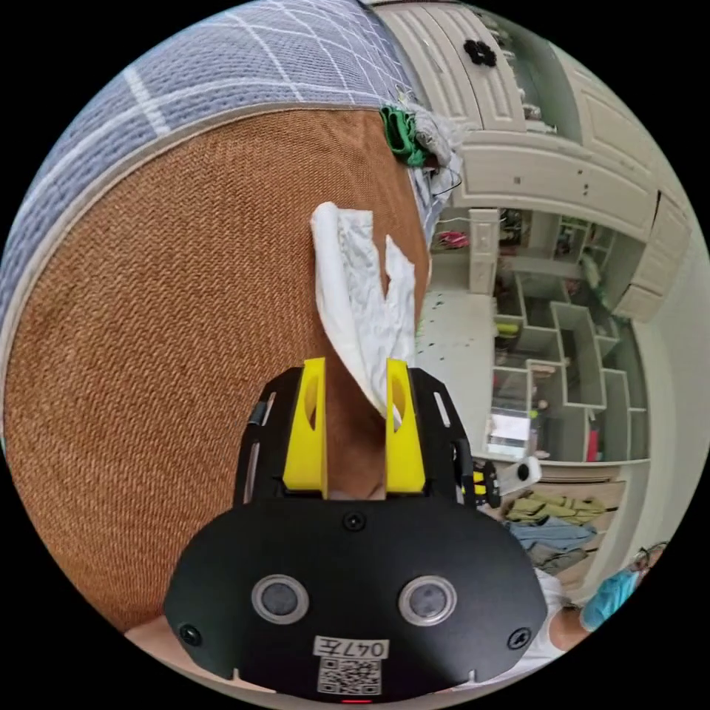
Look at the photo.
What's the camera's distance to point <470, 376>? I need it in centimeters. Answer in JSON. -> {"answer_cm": 169.5}
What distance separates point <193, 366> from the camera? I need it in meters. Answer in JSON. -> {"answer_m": 0.125}
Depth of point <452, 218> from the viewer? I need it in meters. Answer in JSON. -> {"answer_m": 1.350}
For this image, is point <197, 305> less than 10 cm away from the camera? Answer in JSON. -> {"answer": false}
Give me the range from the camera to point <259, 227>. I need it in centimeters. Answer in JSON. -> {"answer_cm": 15.5}
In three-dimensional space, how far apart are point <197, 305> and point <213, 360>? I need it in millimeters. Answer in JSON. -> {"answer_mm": 44}
